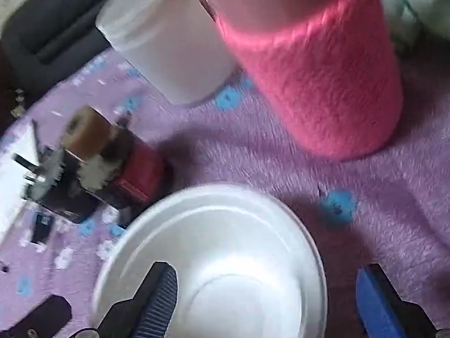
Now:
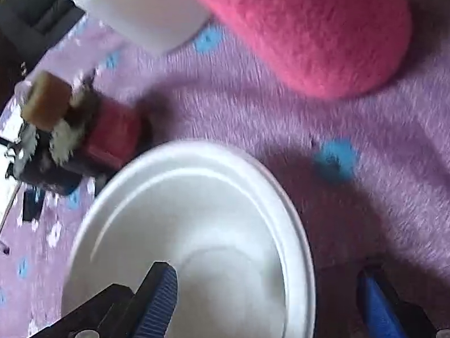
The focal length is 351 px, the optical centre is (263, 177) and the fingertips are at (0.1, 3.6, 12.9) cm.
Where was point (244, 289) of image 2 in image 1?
[258, 307]
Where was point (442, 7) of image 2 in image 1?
[427, 89]
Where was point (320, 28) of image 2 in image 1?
[338, 106]
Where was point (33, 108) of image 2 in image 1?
[77, 139]
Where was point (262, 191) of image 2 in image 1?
[283, 226]
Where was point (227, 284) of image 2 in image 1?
[242, 303]
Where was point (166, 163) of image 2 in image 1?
[198, 200]
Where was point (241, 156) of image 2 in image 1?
[267, 197]
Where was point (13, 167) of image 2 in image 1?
[32, 189]
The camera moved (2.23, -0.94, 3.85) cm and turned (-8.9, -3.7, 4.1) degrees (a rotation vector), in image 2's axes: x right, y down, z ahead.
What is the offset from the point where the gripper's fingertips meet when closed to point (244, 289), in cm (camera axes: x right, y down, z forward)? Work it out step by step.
Match in image 1: (258, 307)
Lens distortion: small
Corrected for the turn = (258, 307) rotated by (8.9, 3.7, -4.1) degrees = (287, 247)
Disparity in x = 287 − 244 = 43 px
Pixels from centre = 287 − 263 = 24 px
Depth = (focal length × move right − pixels from centre × move ahead) / disparity = (351 × 2.23 − 24 × 3.85) / 43 = (782.73 − 92.4) / 43 = 690.33 / 43 = 16.1 cm
Right of the camera ≈ -0.9 cm
Down from the camera ≈ 5.4 cm
Offset = (right, down, depth) − fingertips = (-0.9, 5.4, 16.1) − (0.1, 3.6, 12.9) = (-1.0, 1.8, 3.2) cm
Would the fingertips close on that exact spot? no
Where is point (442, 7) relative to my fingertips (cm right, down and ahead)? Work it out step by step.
Match in image 1: (427, 89)
Lens distortion: too large to triangulate
Depth by eye ≈ 14.2 cm
Right of the camera ≈ 8.9 cm
Down from the camera ≈ -8.4 cm
Offset = (right, down, depth) − fingertips = (8.9, -8.4, 14.2) − (0.1, 3.6, 12.9) = (8.8, -12.0, 1.3) cm
Would the fingertips close on that exact spot? no
